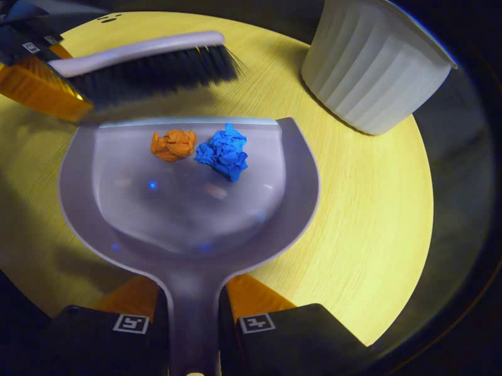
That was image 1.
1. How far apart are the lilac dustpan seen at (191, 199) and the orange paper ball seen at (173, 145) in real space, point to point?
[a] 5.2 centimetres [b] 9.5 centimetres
a
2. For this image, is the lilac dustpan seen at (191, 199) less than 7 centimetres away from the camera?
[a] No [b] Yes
a
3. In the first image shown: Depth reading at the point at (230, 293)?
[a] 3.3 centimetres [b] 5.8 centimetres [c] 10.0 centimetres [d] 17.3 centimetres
c
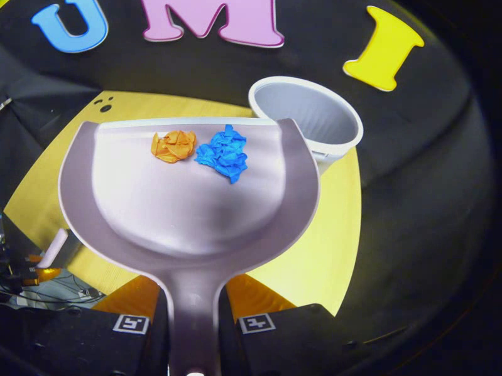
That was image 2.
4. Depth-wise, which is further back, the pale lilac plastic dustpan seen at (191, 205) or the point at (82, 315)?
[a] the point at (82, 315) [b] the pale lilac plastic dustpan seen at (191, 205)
b
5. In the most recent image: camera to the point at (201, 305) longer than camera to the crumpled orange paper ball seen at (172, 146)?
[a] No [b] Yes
a
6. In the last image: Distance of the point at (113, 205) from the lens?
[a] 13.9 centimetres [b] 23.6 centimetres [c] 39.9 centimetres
a
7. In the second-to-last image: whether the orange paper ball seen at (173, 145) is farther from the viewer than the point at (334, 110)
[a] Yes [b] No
b
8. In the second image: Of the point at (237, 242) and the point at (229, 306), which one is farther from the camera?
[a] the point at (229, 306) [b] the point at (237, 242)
b
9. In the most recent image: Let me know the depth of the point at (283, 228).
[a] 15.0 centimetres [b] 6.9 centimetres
a
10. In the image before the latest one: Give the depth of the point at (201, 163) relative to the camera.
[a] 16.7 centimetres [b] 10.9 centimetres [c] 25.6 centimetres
a
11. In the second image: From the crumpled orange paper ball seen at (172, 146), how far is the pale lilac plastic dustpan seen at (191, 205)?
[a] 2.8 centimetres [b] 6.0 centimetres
b
